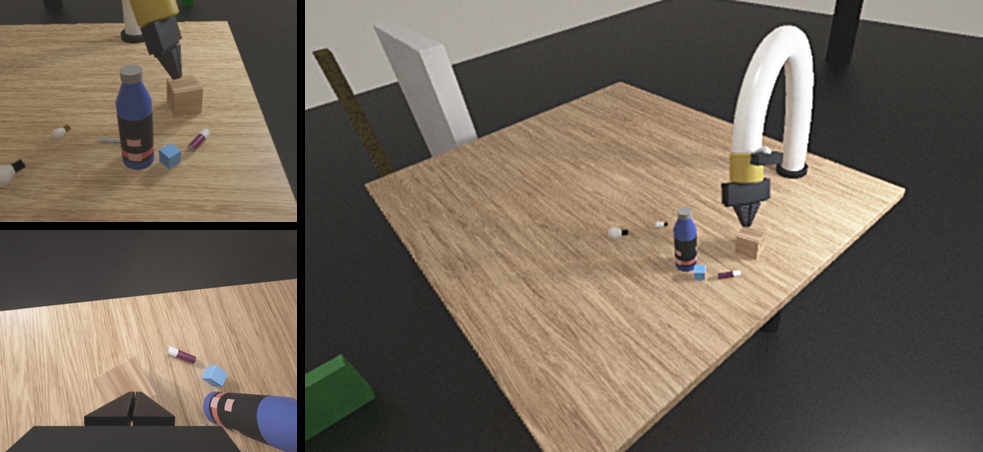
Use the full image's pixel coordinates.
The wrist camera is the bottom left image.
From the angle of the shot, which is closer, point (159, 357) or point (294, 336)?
point (159, 357)

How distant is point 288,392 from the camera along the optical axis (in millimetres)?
293

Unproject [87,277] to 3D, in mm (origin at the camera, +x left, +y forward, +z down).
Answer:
(435, 1057, -455)

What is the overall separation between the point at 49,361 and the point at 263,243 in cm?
236.3

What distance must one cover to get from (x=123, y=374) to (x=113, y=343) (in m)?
0.075

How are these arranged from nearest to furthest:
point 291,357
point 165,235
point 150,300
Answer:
point 150,300, point 291,357, point 165,235

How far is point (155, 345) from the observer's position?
0.252 meters

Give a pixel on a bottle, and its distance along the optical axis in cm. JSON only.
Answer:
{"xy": [255, 417], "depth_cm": 15.6}

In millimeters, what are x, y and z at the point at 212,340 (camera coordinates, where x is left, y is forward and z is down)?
(-123, 283, -1)

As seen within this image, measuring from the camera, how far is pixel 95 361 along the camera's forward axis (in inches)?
8.76

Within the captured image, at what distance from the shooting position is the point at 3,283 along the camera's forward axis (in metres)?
0.912

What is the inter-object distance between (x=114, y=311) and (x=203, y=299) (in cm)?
18.2

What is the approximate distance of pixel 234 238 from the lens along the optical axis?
158.8 cm

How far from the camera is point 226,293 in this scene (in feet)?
1.068

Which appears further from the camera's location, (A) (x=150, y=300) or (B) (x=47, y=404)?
(A) (x=150, y=300)

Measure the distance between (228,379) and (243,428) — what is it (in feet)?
0.353

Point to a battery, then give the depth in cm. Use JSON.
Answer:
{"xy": [181, 355], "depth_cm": 24.4}

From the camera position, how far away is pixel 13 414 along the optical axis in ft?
0.599

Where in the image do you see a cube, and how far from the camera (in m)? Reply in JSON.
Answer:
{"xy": [123, 381], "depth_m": 0.172}

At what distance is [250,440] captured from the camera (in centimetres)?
24.7
